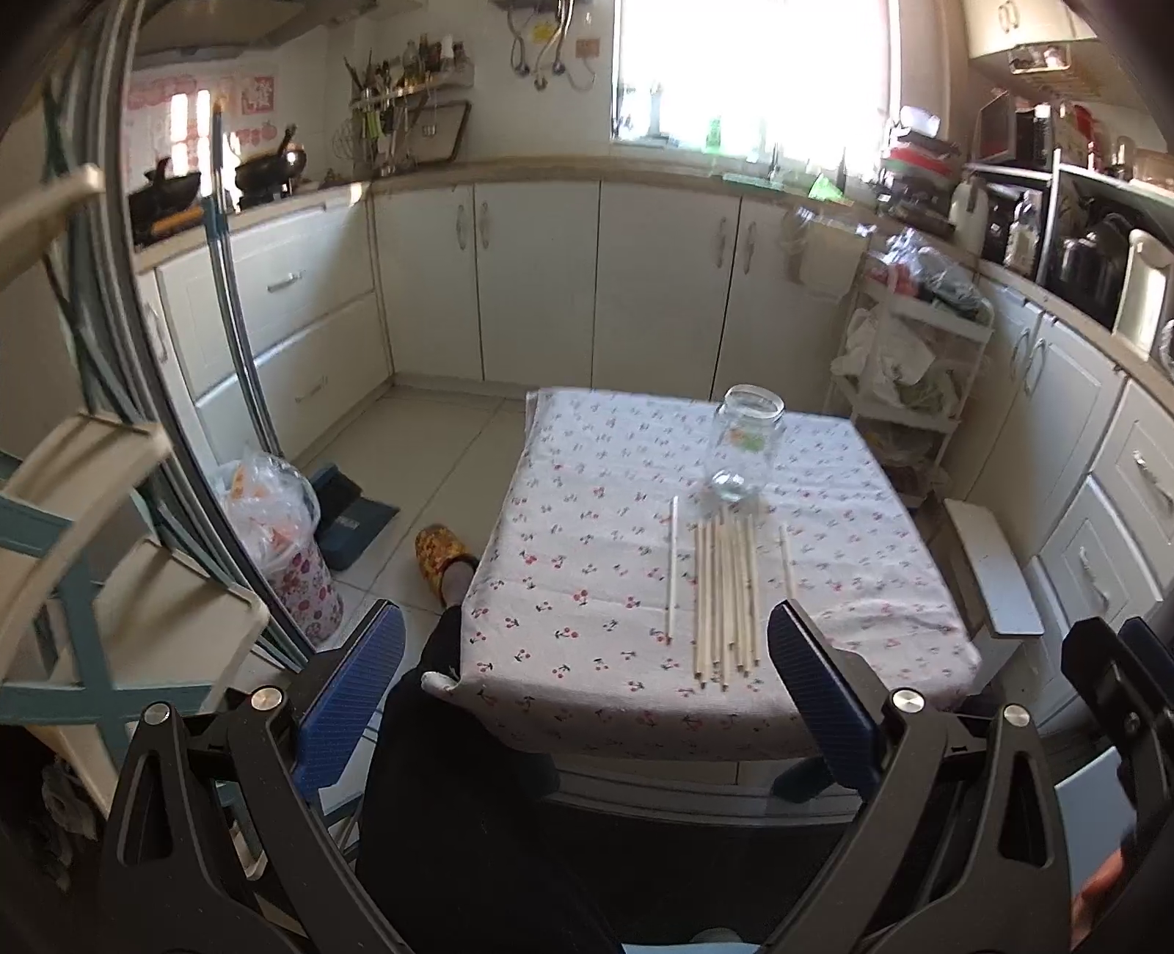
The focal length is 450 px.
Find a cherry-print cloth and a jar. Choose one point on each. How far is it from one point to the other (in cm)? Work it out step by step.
Cherry-print cloth: pixel (569, 660), depth: about 34.6 cm
Jar: pixel (748, 422), depth: about 46.2 cm
Difference in the image plane: about 28.0 cm
Depth difference = 46.2 - 34.6 = 11.6 cm
Straight-line distance = sqrt(difference in the image plane^2 + depth difference^2) = sqrt(28.0^2 + 11.6^2) = 30.3 cm
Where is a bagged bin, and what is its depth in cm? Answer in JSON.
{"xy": [271, 505], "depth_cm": 60.0}
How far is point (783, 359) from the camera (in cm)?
118.6
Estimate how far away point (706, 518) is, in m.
0.498
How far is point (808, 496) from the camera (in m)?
0.532
